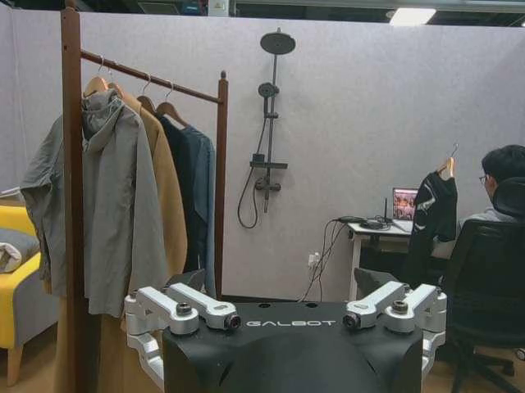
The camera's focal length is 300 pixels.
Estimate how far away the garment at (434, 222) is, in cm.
140.9
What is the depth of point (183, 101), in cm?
213.2
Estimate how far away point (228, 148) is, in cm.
215.9
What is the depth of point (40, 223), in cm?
88.1
